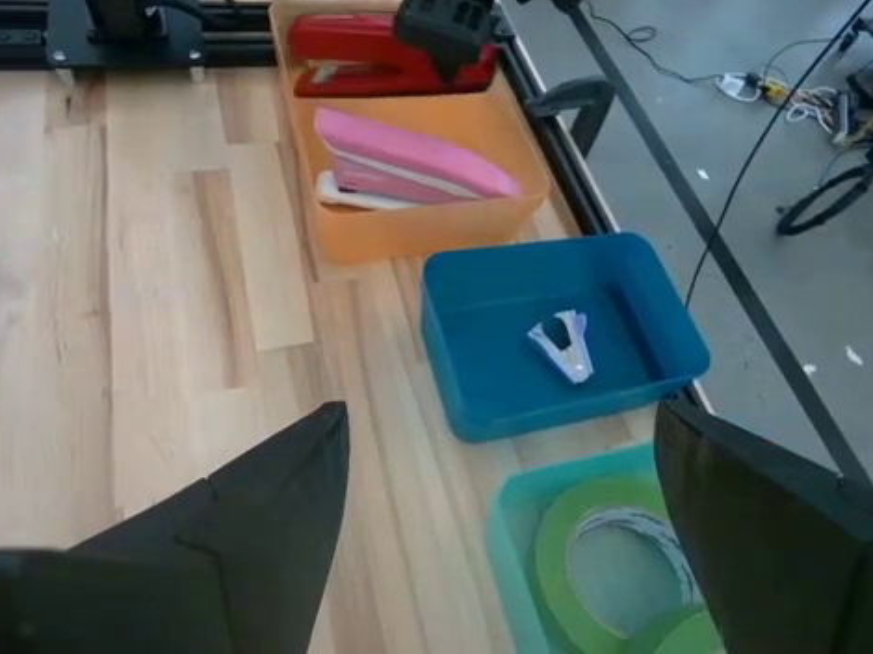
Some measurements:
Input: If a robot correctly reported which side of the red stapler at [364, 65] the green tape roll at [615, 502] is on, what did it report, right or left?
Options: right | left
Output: right
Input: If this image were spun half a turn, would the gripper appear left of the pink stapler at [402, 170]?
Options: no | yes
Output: yes
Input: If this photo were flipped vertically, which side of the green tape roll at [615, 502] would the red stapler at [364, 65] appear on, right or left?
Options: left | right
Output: left
